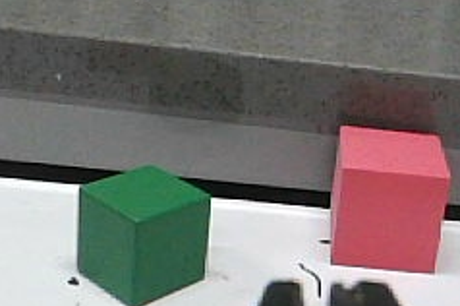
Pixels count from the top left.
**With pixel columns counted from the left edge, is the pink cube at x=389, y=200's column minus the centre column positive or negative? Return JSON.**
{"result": "positive"}

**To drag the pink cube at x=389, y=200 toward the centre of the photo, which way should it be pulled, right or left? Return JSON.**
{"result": "left"}

